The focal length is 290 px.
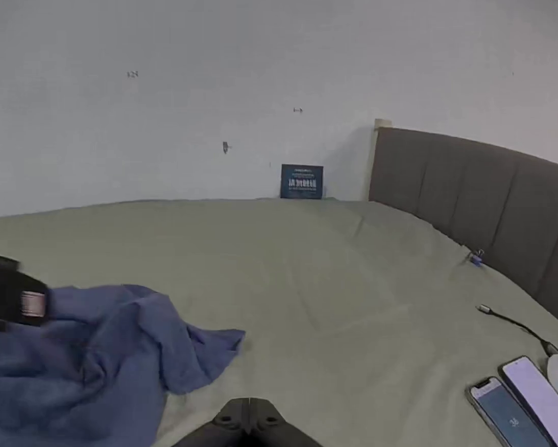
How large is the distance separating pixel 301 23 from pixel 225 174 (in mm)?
668

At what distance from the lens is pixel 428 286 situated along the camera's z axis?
19.59 inches

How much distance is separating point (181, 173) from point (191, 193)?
0.086 meters

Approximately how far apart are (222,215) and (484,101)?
153.0 cm

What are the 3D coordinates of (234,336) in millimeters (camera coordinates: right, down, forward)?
(-54, 137, 332)

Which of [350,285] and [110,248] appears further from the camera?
[110,248]

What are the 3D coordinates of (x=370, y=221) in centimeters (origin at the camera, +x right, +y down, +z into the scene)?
(26.9, -1.1, 83.1)

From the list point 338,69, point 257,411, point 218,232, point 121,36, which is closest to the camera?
point 257,411

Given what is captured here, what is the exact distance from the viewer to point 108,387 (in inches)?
8.07

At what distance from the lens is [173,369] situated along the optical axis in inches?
10.02

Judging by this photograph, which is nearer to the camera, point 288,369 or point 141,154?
point 288,369

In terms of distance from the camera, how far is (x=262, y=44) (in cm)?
96.4

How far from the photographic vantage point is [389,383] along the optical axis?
0.291 meters

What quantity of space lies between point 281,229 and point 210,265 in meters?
0.257

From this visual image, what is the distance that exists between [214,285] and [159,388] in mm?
224

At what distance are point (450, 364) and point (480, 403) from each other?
0.072 m

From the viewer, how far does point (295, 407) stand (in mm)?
256

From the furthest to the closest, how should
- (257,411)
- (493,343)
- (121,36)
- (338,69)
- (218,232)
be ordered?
(338,69), (121,36), (218,232), (493,343), (257,411)

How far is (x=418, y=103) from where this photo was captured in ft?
3.908

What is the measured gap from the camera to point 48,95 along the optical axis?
792 millimetres

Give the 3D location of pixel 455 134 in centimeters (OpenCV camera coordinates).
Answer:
(90.3, -48.6, 129.8)

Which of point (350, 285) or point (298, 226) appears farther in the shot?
point (298, 226)

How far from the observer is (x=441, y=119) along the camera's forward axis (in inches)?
49.08
